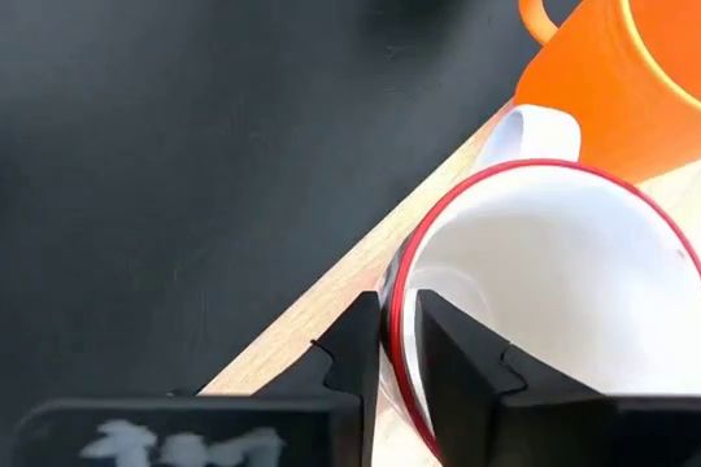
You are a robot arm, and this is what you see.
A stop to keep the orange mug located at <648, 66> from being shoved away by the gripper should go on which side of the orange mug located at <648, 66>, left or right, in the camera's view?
right
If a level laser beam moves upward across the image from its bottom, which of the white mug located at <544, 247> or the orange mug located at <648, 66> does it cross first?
the white mug
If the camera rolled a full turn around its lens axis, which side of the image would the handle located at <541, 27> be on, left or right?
right
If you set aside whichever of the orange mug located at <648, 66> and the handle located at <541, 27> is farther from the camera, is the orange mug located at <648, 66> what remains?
yes
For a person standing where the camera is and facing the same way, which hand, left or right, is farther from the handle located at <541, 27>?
left
